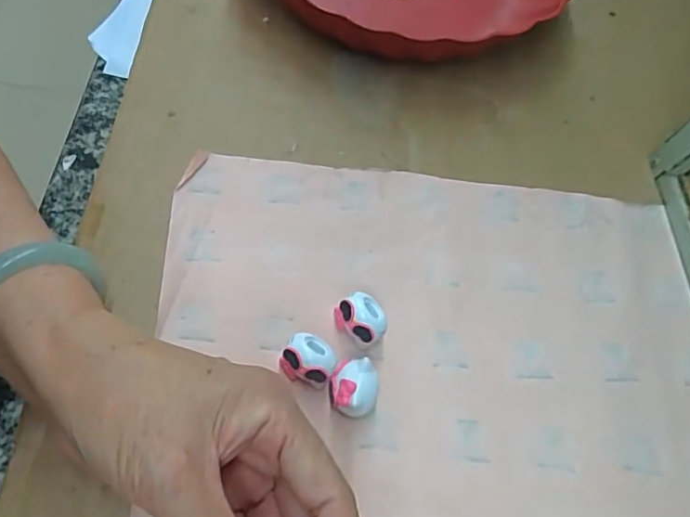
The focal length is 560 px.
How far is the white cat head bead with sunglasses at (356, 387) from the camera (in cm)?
26.6
